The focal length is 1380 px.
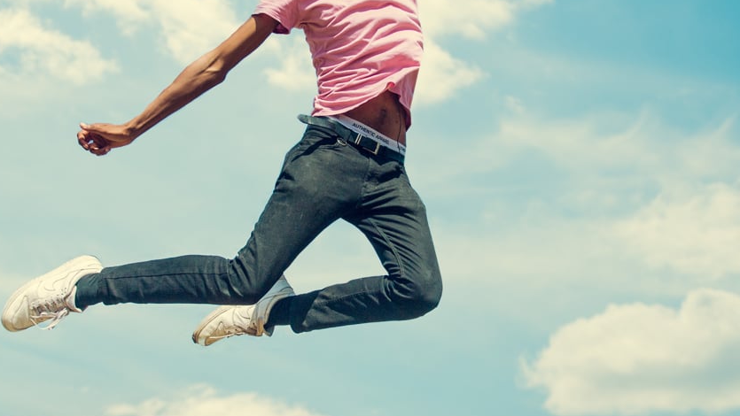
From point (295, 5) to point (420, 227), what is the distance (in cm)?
123

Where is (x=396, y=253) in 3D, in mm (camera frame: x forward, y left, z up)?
(6335, -119, -209)

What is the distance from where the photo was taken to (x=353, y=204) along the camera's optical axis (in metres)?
6.39

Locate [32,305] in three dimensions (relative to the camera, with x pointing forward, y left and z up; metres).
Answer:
(6.89, 1.72, -0.50)

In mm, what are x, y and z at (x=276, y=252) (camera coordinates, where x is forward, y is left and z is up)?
(6250, 424, -203)

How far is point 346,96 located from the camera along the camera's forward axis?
6.50 metres

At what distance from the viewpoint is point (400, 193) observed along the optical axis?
6448 mm

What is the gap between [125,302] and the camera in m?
6.59

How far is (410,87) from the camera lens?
660cm

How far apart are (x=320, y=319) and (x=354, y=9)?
4.88 feet

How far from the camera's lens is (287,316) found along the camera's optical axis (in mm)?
6751

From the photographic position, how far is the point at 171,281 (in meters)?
6.38

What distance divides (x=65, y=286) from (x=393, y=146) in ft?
5.92

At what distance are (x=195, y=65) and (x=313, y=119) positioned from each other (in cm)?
61

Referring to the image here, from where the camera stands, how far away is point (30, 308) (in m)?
6.91

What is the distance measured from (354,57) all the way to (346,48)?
0.26 feet

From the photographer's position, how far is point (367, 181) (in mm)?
6397

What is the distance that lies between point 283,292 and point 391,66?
1237 millimetres
